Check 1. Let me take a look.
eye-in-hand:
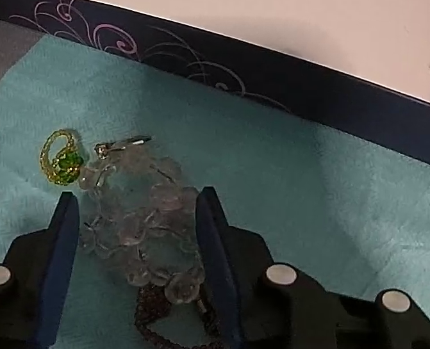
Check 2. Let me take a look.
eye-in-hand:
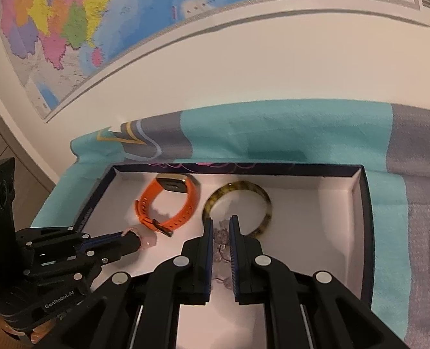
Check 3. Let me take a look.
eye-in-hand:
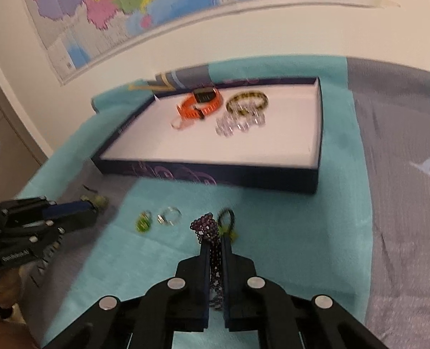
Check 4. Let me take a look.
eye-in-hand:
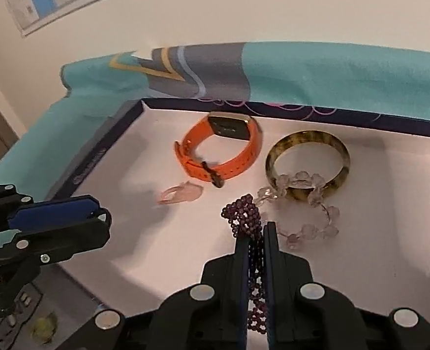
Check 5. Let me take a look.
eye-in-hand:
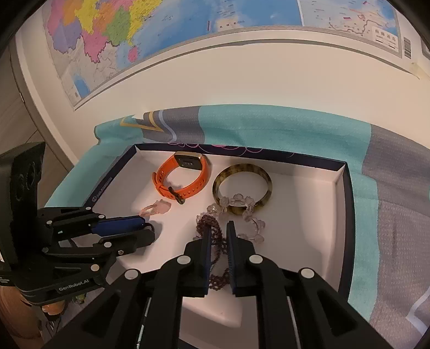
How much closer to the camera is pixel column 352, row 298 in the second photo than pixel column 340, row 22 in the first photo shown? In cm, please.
13.7 cm
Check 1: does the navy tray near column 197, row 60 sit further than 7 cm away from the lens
yes
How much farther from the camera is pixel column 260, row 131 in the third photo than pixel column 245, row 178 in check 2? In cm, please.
7.9 cm
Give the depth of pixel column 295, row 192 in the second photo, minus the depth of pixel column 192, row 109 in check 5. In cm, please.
-10.2 cm
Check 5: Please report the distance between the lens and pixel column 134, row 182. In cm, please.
23.2 cm
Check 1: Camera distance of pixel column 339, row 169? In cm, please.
14.8 cm
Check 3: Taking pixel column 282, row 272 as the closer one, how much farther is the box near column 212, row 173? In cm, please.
6.7 cm
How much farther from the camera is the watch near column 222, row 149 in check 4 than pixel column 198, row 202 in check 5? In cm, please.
7.9 cm
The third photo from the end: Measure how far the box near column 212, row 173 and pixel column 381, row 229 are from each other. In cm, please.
15.5 cm
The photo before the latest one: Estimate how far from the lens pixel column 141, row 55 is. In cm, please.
38.8 cm
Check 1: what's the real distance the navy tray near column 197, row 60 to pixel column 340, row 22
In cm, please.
8.7 cm
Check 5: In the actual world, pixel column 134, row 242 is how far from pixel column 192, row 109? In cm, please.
21.5 cm
